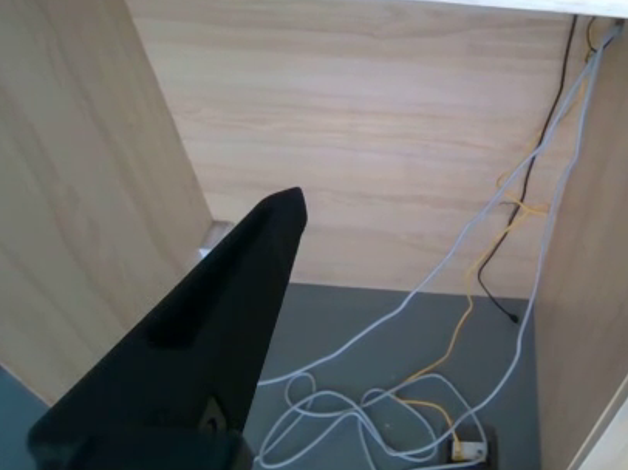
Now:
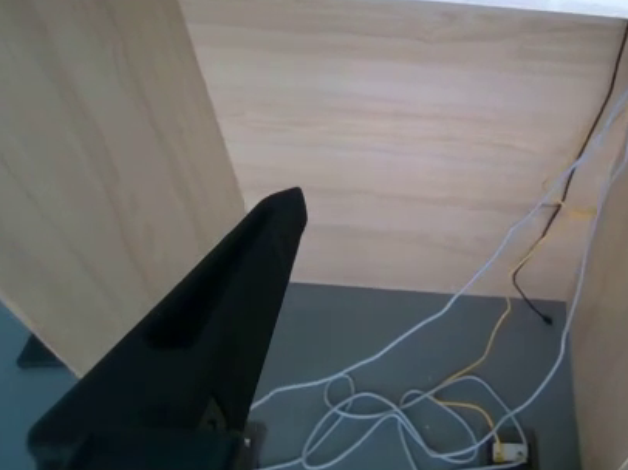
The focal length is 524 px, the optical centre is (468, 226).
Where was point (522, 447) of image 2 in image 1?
[481, 445]
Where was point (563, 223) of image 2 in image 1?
[522, 221]
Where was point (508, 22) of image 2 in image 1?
[455, 18]
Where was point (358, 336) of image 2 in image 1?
[322, 334]
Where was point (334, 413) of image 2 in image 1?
[294, 411]
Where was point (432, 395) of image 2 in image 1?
[393, 393]
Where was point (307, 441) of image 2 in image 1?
[265, 439]
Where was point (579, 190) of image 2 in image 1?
[536, 188]
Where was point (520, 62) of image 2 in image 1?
[469, 58]
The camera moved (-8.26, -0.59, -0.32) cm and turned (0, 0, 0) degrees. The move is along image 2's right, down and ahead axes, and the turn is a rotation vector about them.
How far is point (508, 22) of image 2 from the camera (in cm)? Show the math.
In image 1: (455, 18)
Lens distortion: small
With the camera's turn undone = (455, 18) rotated by (0, 0, 0) degrees = (455, 18)
Disparity in x = 455 − 508 = -53 px
Pixels from centre = 455 − 468 = -13 px
Depth = (focal length × move right − pixels from centre × move ahead) / disparity = (524 × (-8.26) − (-13) × (-0.32)) / (-53) = (-4328.24 − 4.16) / (-53) = -4332.4 / (-53) = 81.7 cm
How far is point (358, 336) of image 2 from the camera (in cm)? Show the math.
In image 1: (322, 334)
Lens distortion: small
With the camera's turn undone = (322, 334) rotated by (0, 0, 0) degrees = (322, 334)
Disparity in x = 322 − 358 = -36 px
Pixels from centre = 322 − 468 = -146 px
Depth = (focal length × move right − pixels from centre × move ahead) / disparity = (524 × (-8.26) − (-146) × (-0.32)) / (-36) = (-4328.24 − 46.72) / (-36) = -4374.96 / (-36) = 121.5 cm
